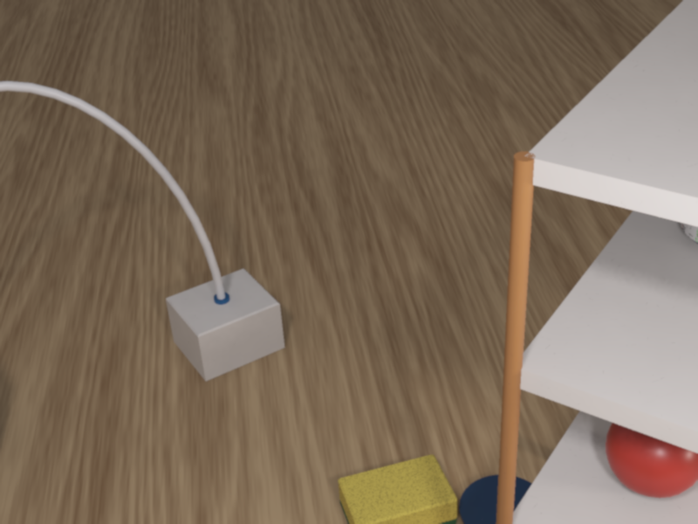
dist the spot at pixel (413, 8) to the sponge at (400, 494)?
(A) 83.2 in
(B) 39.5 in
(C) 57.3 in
(C) 57.3 in

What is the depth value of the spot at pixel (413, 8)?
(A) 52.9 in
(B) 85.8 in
(B) 85.8 in

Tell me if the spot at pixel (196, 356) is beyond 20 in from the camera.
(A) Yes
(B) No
(A) Yes

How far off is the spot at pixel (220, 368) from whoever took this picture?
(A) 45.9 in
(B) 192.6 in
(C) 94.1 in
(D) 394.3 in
(A) 45.9 in

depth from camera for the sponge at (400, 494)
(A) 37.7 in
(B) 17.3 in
(A) 37.7 in

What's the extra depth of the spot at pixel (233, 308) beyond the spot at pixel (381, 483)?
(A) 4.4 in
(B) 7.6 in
(B) 7.6 in

